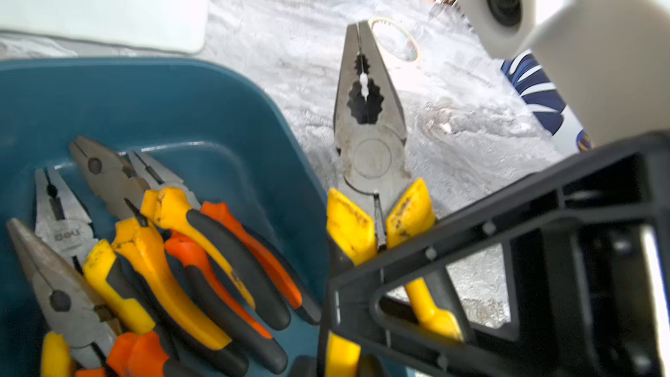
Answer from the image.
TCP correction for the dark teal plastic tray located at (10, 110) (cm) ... left by 16, up by 7
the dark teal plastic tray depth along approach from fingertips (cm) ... 9
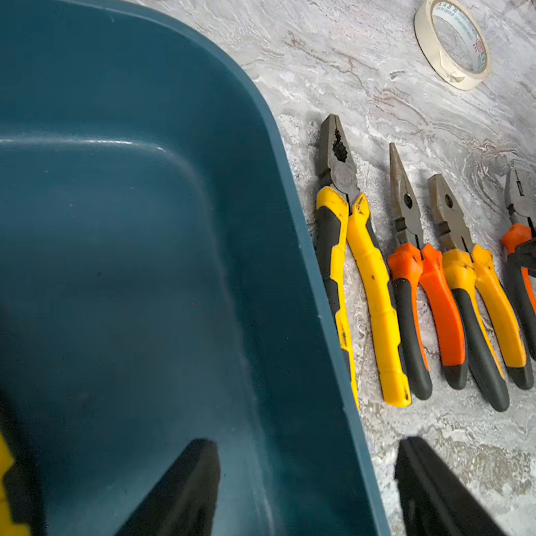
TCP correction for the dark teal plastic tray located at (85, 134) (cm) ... left by 10, up by 7
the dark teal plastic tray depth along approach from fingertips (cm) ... 10
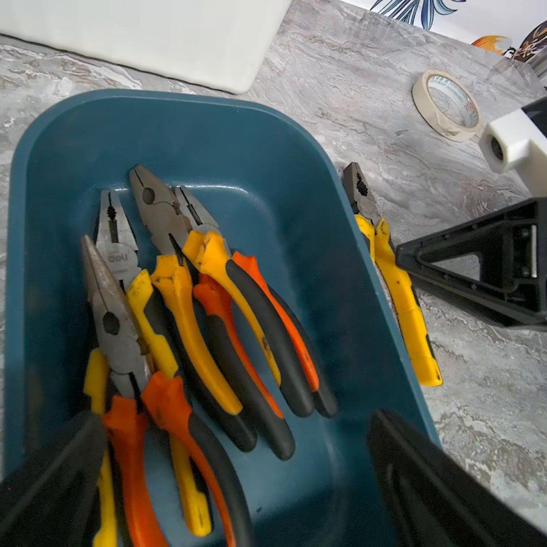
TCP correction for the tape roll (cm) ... right by 25, up by 6
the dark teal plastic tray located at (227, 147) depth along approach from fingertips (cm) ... 15
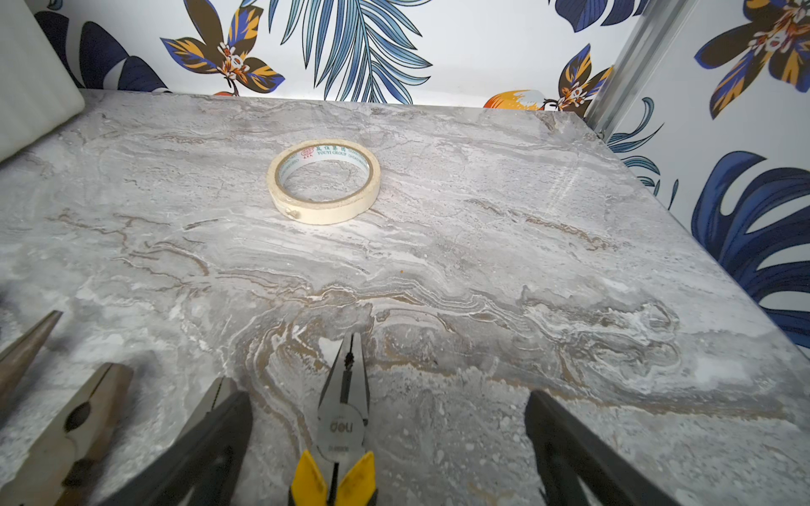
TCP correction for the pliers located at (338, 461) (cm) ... left by 2, down by 5
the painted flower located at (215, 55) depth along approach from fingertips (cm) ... 36
